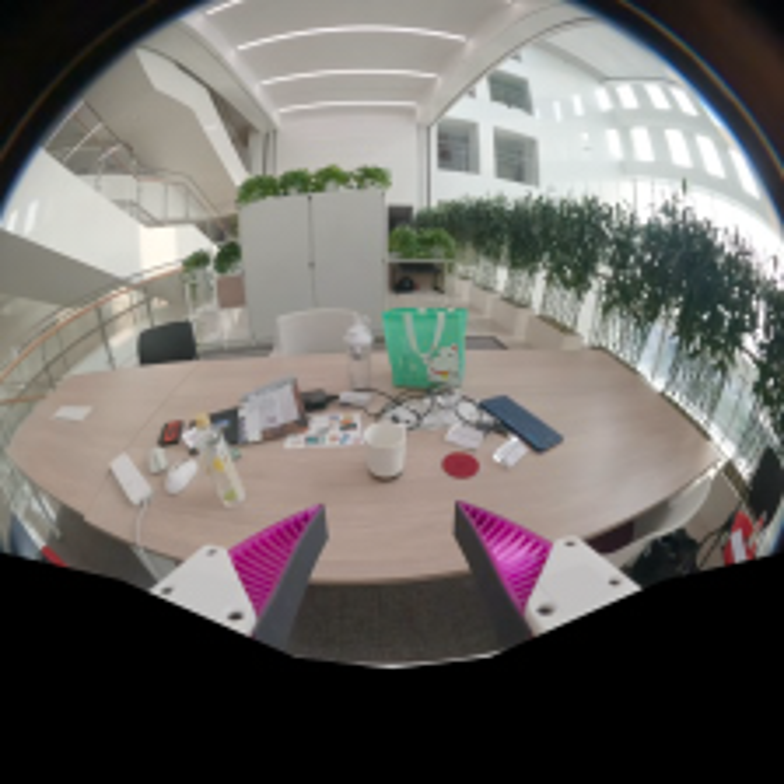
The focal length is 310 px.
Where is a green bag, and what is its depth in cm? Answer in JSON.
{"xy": [425, 344], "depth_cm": 95.9}
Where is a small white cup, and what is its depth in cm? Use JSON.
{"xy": [386, 449], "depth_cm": 61.9}
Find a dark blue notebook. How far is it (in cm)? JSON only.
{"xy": [519, 425], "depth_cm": 82.4}
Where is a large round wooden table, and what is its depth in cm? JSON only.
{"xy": [596, 439], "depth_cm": 76.6}
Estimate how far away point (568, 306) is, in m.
2.808
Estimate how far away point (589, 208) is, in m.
2.125
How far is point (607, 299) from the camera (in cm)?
229.8
